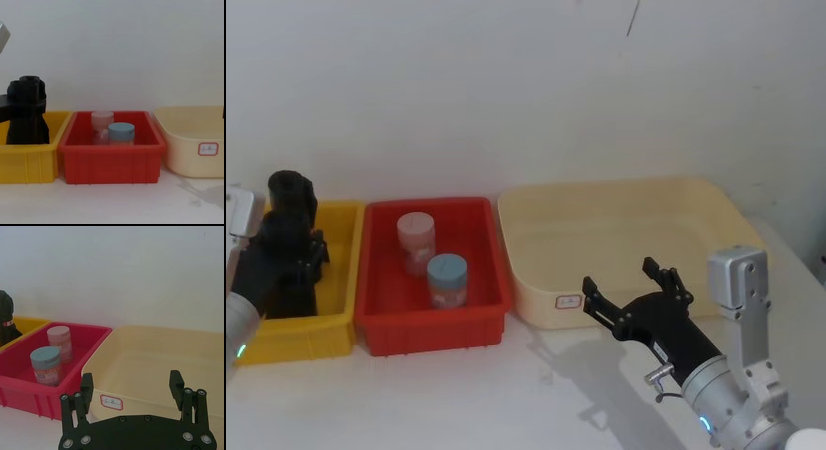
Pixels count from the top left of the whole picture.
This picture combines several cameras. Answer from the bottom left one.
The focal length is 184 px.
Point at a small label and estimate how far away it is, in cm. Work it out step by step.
Pixel: (111, 402)
Endpoints: (100, 399), (123, 405)
Size in the image = √((123 − 100)² + (405 − 399)²) = 24 px
Physical size ≈ 3.0 cm
Depth = focal length × physical size ÷ size in the image = 184 × 3.0 ÷ 24 = 23.0 cm
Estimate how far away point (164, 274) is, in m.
0.39
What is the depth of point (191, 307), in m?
0.41
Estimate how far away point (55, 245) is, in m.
0.43
